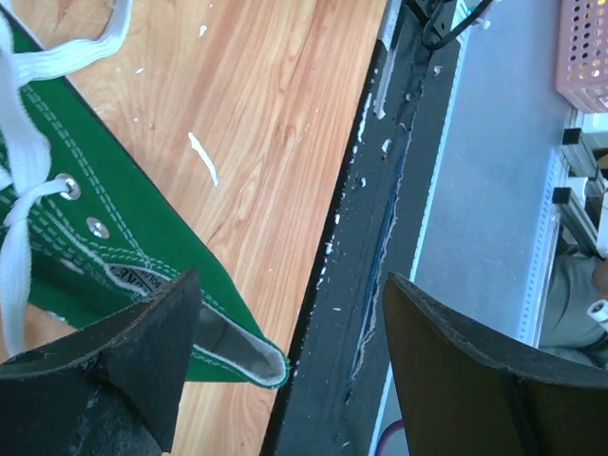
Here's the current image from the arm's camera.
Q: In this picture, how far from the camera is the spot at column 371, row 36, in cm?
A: Roughly 33.4cm.
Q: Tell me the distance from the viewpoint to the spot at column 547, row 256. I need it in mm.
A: Its depth is about 703mm.
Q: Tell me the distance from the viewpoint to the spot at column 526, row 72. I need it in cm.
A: I'd estimate 57.6cm.
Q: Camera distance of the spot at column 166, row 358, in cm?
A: Approximately 10.7cm.
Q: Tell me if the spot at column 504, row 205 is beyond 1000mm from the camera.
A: nope
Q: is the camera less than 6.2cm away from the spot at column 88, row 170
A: nope
